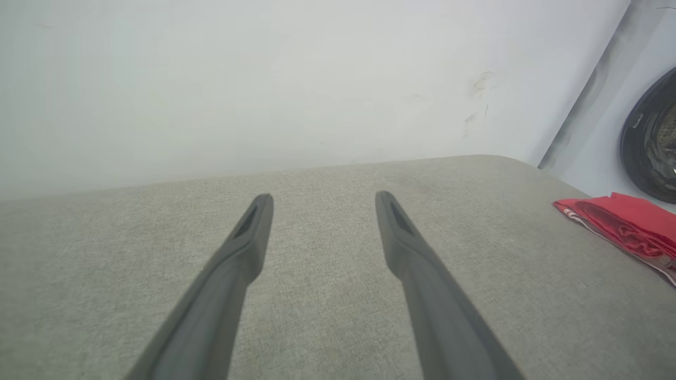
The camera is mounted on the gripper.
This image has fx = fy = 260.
viewer distance to pixel (598, 304) (inches): 8.9
viewer distance to the white wall at (264, 79) (inches): 18.0
viewer distance to pixel (401, 183) (inches): 14.7
